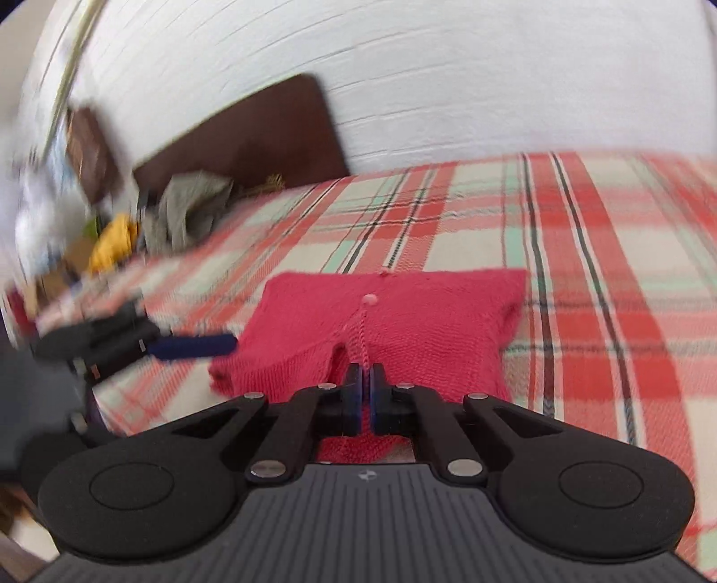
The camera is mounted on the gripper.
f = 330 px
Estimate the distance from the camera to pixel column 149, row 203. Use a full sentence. Pixel column 149, row 203 lies at roughly 78.8 centimeters from the camera.
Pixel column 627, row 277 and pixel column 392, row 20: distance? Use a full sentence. The vector from pixel column 627, row 277 to pixel column 392, row 20 has a length of 54.7 centimeters.
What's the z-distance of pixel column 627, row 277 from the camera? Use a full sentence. The z-distance from the camera to pixel column 627, row 277 is 22.0 centimeters.
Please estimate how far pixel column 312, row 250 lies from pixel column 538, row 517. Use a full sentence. A straight line from pixel column 312, row 250 to pixel column 538, row 517 would be 41.4 centimeters long.
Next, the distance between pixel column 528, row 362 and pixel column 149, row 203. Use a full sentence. distance from pixel column 528, row 362 to pixel column 149, row 203 is roughly 98.3 centimeters
